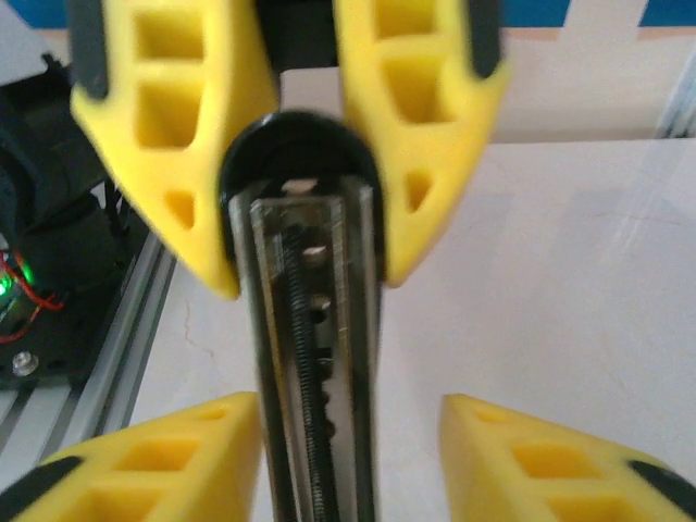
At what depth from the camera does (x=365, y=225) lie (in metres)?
0.065

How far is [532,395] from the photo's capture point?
0.853ft

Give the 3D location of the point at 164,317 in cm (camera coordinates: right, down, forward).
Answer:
(-13.1, 4.0, 30.7)

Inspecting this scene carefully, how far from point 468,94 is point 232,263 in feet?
0.149

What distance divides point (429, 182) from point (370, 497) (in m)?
0.059

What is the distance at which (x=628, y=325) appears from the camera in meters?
0.308

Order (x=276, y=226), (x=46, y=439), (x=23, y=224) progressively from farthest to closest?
(x=23, y=224) > (x=46, y=439) > (x=276, y=226)

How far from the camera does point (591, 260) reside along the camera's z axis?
1.213 feet

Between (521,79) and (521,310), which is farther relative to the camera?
(521,79)

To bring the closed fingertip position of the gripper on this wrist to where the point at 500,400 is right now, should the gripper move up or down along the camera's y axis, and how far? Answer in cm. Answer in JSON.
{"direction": "down", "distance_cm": 5.1}

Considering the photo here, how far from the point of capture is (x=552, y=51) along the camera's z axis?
57.8 cm

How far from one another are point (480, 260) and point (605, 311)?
101 millimetres

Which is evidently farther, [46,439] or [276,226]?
[46,439]

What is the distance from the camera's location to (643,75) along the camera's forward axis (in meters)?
0.618

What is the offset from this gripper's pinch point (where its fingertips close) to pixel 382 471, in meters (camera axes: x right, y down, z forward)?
(0.018, 0.076, 0.128)

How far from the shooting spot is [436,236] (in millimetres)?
69

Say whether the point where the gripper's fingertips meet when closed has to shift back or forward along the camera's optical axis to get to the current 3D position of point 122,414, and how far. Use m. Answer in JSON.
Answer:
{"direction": "forward", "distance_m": 0.154}

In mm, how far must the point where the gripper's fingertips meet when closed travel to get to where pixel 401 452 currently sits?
156

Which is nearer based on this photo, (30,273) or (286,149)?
(286,149)

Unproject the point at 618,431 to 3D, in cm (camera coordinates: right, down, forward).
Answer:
(15.6, 9.7, 24.2)

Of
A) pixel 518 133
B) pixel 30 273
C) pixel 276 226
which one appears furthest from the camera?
pixel 518 133

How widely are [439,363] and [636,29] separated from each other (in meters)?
0.588

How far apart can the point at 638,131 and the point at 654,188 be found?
0.260m

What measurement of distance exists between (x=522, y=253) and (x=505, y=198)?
9.9 centimetres

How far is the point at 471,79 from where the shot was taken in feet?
0.213

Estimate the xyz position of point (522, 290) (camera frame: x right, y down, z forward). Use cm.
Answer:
(14.0, 2.4, 33.7)

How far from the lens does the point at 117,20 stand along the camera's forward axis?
0.065 meters
